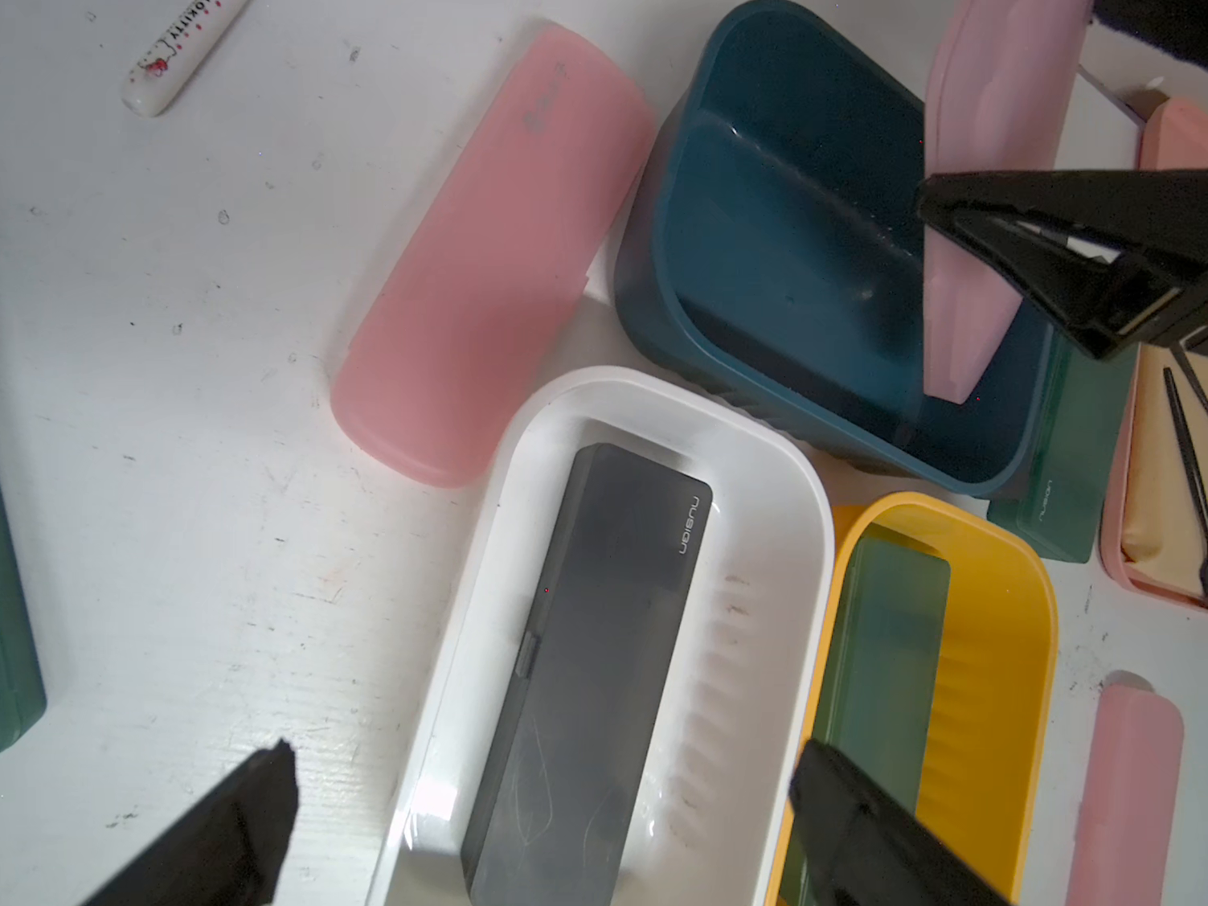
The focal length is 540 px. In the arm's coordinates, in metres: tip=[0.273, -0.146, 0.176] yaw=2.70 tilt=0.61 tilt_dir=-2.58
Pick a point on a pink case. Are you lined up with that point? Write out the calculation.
Pink case: pixel (488, 278)
Where the gripper would land if lowered vertically: (446, 627)
Error right in the picture ≈ 0.027 m
Error up in the picture ≈ 0.134 m
Picture right, in the arm's axes = (cos(yaw), sin(yaw)) = (cos(2.70), sin(2.70)) = (-0.904, 0.427)
Picture up, in the arm's axes = (-sin(yaw), cos(yaw)) = (-0.427, -0.904)
Move = error right × picture right + error up × picture up = 0.027 × (-0.904, 0.427) + 0.134 × (-0.427, -0.904) = (-0.082, -0.110) m
Target = tip + move = (0.273, -0.146) + (-0.082, -0.110) = (0.191, -0.256) m
Distance to move = √((-0.082)² + (-0.110)²) = 0.137 m
Lined up (within 0.02 m)? 0.137 ≥ 0.02, so no
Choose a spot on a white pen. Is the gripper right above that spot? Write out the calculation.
White pen: pixel (156, 77)
Where the gripper would land if lowered vertically: (446, 627)
Error right in the picture ≈ -0.105 m
Error up in the picture ≈ 0.197 m
Picture right, in the arm's axes = (cos(yaw), sin(yaw)) = (cos(2.70), sin(2.70)) = (-0.904, 0.427)
Picture up, in the arm's axes = (-sin(yaw), cos(yaw)) = (-0.427, -0.904)
Move = error right × picture right + error up × picture up = -0.105 × (-0.904, 0.427) + 0.197 × (-0.427, -0.904) = (0.011, -0.223) m
Target = tip + move = (0.273, -0.146) + (0.011, -0.223) = (0.284, -0.369) m
Distance to move = √(0.011² + (-0.223)²) = 0.223 m
Lined up (within 0.02 m)? 0.223 ≥ 0.02, so no
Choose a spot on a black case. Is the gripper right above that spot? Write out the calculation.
Black case: pixel (595, 653)
Where the gripper would land if lowered vertically: (446, 627)
Error right in the picture ≈ 0.074 m
Error up in the picture ≈ -0.026 m
Picture right, in the arm's axes = (cos(yaw), sin(yaw)) = (cos(2.70), sin(2.70)) = (-0.904, 0.427)
Picture up, in the arm's axes = (-sin(yaw), cos(yaw)) = (-0.427, -0.904)
Move = error right × picture right + error up × picture up = 0.074 × (-0.904, 0.427) + (-0.026) × (-0.427, -0.904) = (-0.056, 0.055) m
Target = tip + move = (0.273, -0.146) + (-0.056, 0.055) = (0.217, -0.091) m
Distance to move = √((-0.056)² + 0.055²) = 0.078 m
Lined up (within 0.02 m)? 0.078 ≥ 0.02, so no
